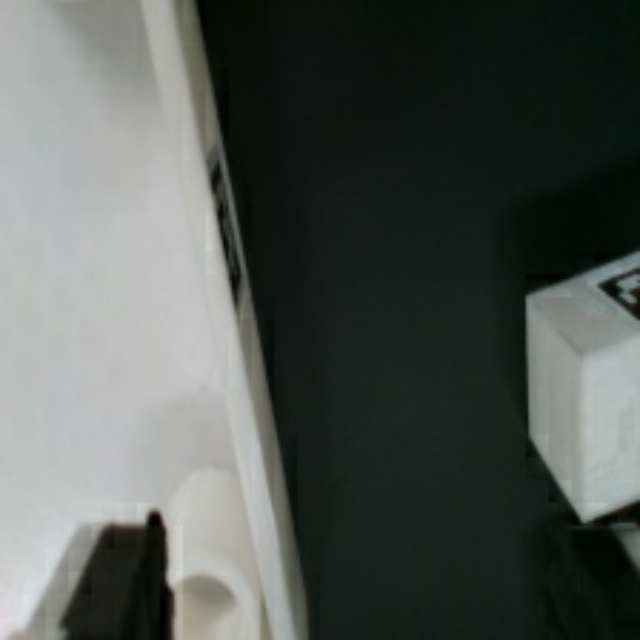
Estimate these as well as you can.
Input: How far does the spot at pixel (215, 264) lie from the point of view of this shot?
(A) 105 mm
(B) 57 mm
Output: (A)
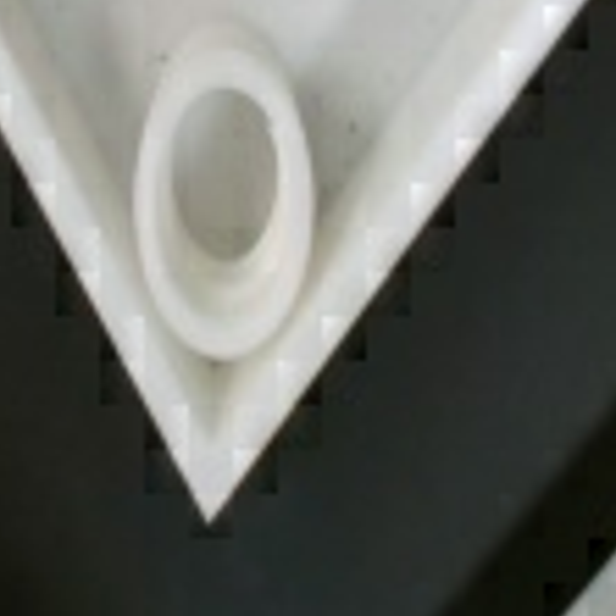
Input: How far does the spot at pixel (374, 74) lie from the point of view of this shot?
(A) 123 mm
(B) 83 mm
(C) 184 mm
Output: (C)
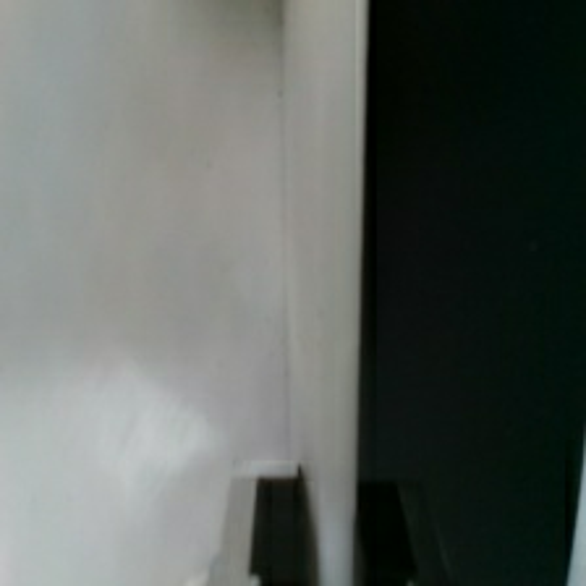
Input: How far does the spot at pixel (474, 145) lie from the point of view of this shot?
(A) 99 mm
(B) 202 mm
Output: (A)
